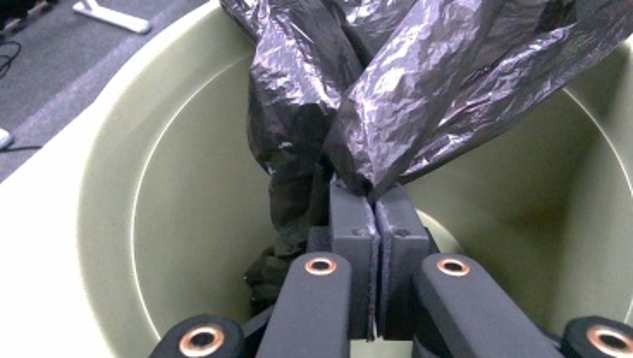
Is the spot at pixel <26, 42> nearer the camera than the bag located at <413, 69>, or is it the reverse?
the bag located at <413, 69>
